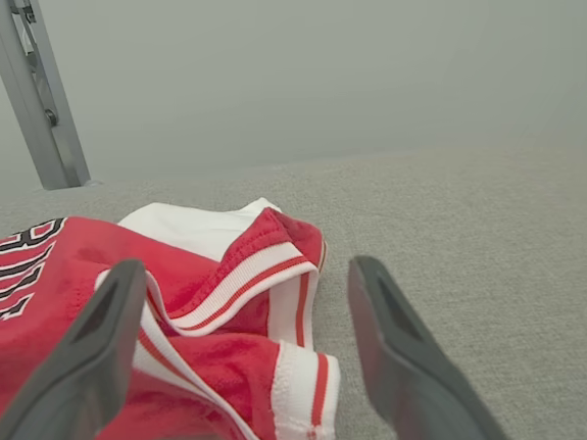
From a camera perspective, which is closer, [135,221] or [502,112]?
[135,221]

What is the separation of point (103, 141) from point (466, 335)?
1.960 feet

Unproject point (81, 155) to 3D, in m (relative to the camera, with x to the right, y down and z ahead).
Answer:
(-0.310, -0.094, 0.708)

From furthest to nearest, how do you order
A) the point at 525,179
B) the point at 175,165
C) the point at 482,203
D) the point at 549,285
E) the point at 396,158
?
the point at 175,165 → the point at 396,158 → the point at 525,179 → the point at 482,203 → the point at 549,285

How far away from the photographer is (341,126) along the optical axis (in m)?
0.727

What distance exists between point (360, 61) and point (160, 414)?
598mm

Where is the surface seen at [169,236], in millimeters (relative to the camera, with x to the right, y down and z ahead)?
(-72, 9, 286)

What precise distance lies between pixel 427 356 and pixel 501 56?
70.9 cm

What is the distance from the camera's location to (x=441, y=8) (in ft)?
2.160

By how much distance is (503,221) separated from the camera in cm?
34.2

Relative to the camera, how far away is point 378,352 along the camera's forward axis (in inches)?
3.29

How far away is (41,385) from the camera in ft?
0.233

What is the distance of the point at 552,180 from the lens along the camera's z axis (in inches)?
15.66

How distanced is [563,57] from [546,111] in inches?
2.92

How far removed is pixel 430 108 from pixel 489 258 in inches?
18.21

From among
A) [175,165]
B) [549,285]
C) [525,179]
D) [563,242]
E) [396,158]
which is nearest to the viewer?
[549,285]

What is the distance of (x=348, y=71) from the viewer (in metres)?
0.687

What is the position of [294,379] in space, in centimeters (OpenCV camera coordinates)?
(0.0, 5.2, 16.6)

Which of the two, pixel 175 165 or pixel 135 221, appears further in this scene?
pixel 175 165

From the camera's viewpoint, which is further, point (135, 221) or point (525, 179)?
point (525, 179)

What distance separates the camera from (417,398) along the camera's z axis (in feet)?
0.244

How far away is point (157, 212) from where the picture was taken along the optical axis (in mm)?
302

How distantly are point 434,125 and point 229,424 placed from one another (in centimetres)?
64.7
